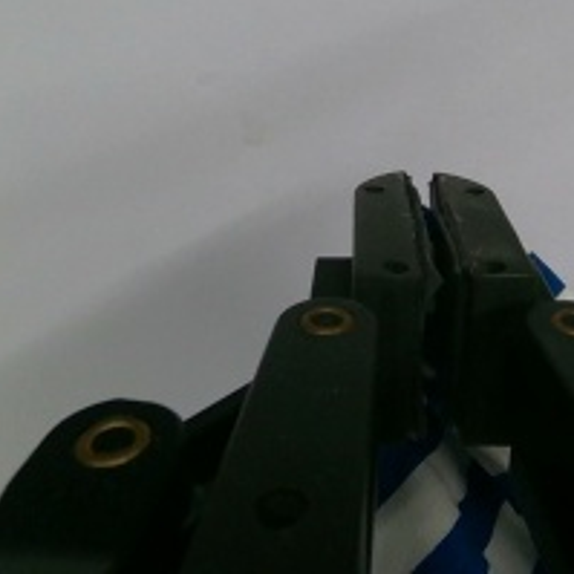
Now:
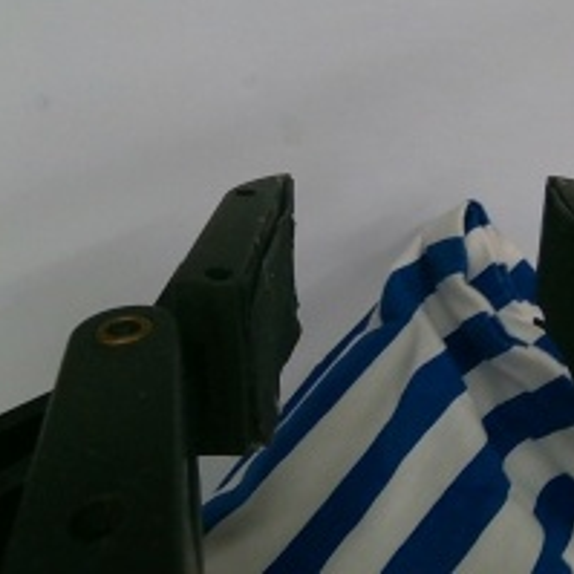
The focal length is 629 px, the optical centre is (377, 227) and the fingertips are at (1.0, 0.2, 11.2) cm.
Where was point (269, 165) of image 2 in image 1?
[230, 169]
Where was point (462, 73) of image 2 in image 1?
[434, 56]
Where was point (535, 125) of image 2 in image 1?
[512, 110]
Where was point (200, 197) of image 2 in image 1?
[161, 203]
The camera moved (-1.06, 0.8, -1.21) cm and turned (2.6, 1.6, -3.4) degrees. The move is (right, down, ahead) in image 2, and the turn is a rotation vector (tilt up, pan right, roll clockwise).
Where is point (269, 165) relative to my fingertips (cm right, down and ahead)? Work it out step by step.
Same point in image 1: (230, 169)
Lens distortion: small
With the camera's turn undone = (230, 169) rotated by (-2.6, -1.6, 3.4) degrees = (215, 188)
Disparity in x = 215 - 269 = -54 px
Pixels from centre = 215 - 377 = -162 px
Depth = (focal length × move right - pixels from centre × move ahead) / disparity = (629 × (-1.06) - (-162) × (-1.21)) / (-54) = (-666.74 - 196.02) / (-54) = -862.76 / (-54) = 16.0 cm
Right of the camera = (x - centre x) × depth / focal length = (269 - 377) × 16.0 / 629 = -2.7 cm
Down from the camera = (y - centre y) × depth / focal length = (165 - 227) × 16.0 / 629 = -1.6 cm
Offset = (right, down, depth) - fingertips = (-2.7, -1.6, 16.0) - (1.0, 0.2, 11.2) = (-3.7, -1.8, 4.8) cm
Would the fingertips close on that exact spot? no
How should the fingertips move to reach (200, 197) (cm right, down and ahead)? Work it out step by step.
Same point in image 1: (161, 203)
Lens distortion: small
With the camera's turn undone = (161, 203) rotated by (-2.6, -1.6, 3.4) degrees = (142, 218)
Disparity in x = 142 - 200 = -58 px
Pixels from centre = 142 - 377 = -235 px
Depth = (focal length × move right - pixels from centre × move ahead) / disparity = (629 × (-1.06) - (-235) × (-1.21)) / (-58) = (-666.74 - 284.35) / (-58) = -951.09 / (-58) = 16.4 cm
Right of the camera = (x - centre x) × depth / focal length = (200 - 377) × 16.4 / 629 = -4.6 cm
Down from the camera = (y - centre y) × depth / focal length = (197 - 227) × 16.4 / 629 = -0.8 cm
Offset = (right, down, depth) - fingertips = (-4.6, -0.8, 16.4) - (1.0, 0.2, 11.2) = (-5.6, -1.0, 5.2) cm
Would the fingertips close on that exact spot? no
